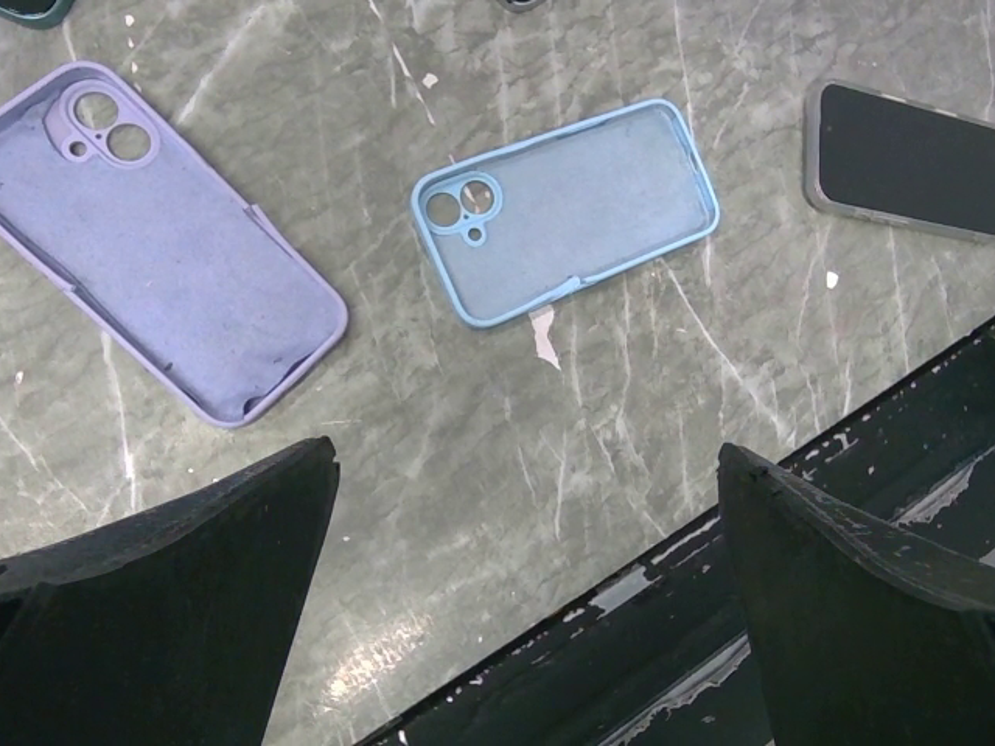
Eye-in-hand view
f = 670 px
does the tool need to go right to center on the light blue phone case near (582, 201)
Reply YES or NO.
YES
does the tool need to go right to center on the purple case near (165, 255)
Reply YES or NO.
NO
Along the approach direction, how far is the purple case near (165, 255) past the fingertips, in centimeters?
about 13.3 centimeters
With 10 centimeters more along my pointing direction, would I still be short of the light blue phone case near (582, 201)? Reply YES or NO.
YES
